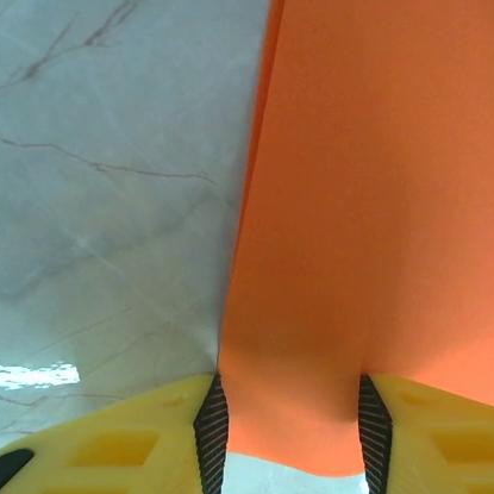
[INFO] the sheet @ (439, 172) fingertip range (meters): 0.052
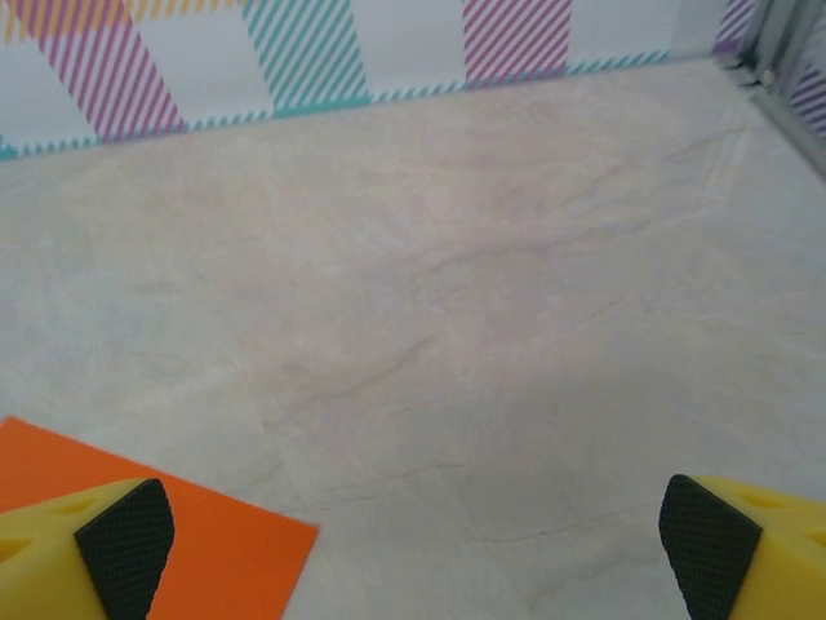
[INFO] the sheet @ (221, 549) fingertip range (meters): 0.157
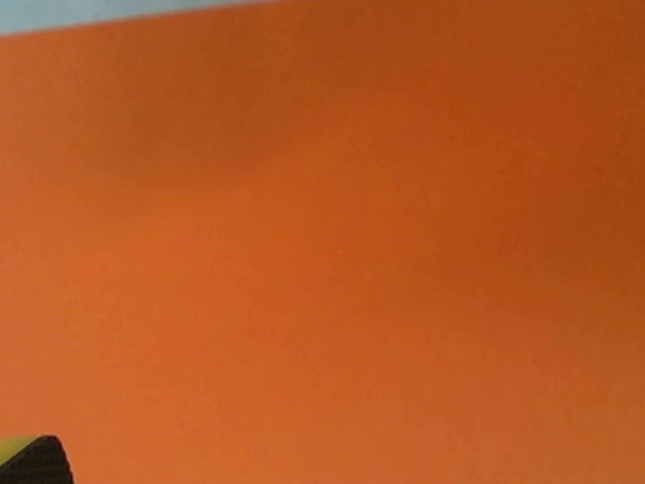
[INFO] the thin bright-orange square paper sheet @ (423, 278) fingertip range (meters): 0.034
